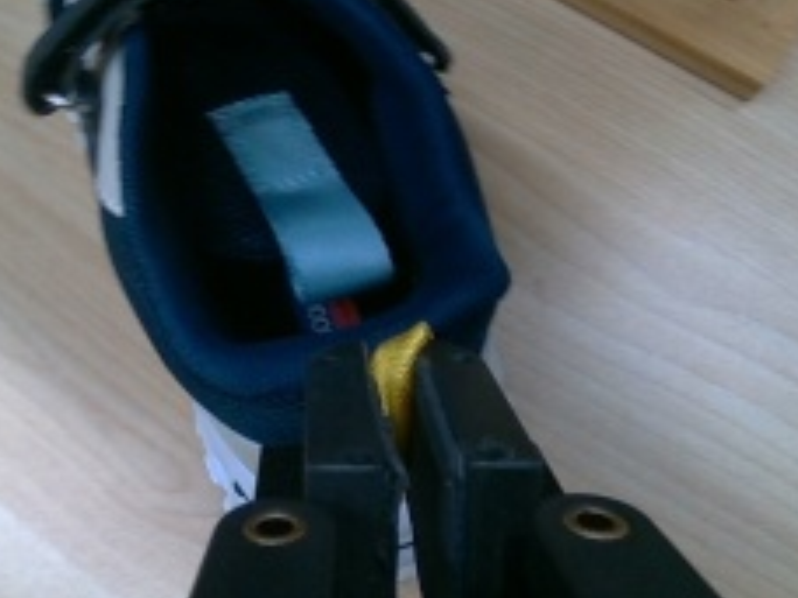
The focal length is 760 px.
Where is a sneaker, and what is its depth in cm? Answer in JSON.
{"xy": [239, 64], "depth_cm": 17.4}
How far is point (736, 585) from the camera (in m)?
0.202
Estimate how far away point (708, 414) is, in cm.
21.1
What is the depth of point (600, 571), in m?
0.064
